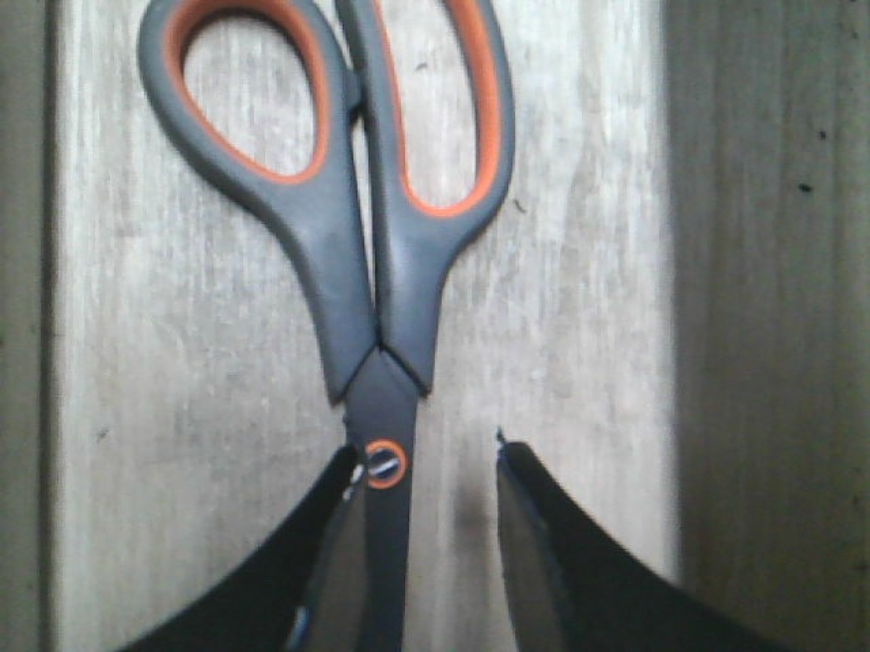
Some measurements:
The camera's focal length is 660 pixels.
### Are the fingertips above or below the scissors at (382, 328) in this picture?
The fingertips appear below the scissors at (382, 328) in the picture.

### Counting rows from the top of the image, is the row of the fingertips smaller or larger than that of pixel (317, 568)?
The row number is smaller for the fingertips.

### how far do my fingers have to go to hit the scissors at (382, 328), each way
Travel 0.5 in left, 0.6 in up and 1.5 in forward.

